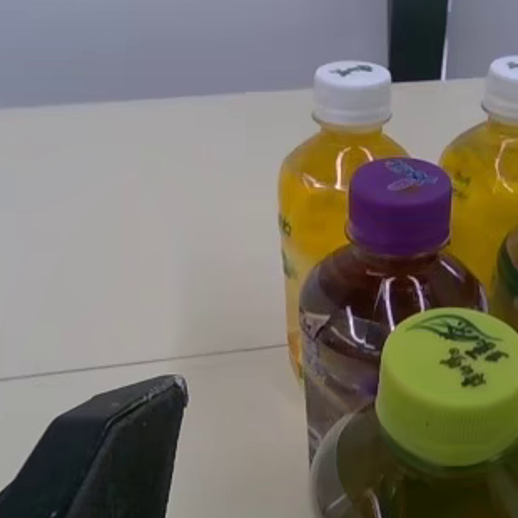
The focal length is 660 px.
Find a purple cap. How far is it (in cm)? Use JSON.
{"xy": [398, 194], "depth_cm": 18.1}
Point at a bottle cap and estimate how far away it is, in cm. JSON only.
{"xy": [455, 378], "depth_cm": 12.6}
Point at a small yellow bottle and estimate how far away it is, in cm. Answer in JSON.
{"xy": [503, 166], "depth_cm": 26.3}
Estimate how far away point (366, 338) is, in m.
0.20
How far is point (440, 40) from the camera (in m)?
0.80
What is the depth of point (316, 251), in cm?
26.6
